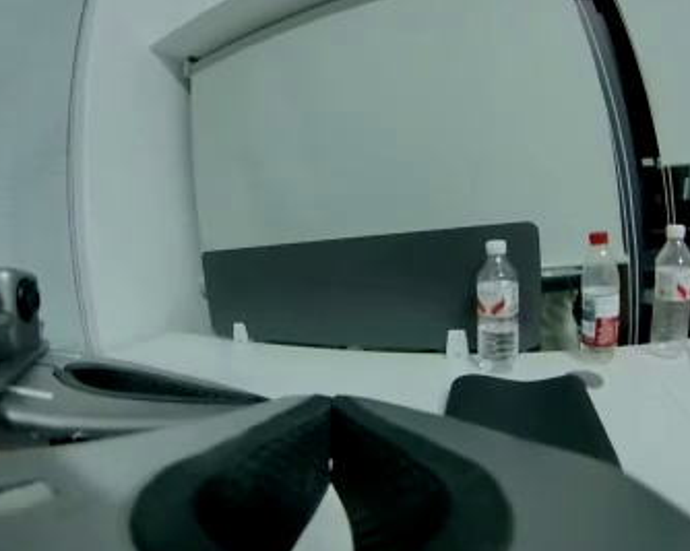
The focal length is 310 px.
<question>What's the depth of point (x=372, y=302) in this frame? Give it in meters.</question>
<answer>0.656</answer>
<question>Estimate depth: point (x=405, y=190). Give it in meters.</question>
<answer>0.779</answer>
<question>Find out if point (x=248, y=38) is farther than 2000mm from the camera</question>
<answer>no</answer>
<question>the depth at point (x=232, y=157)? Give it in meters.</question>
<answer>0.953</answer>
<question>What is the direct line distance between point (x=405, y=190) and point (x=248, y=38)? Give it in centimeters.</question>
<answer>77.6</answer>
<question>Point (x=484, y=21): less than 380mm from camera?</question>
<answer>no</answer>
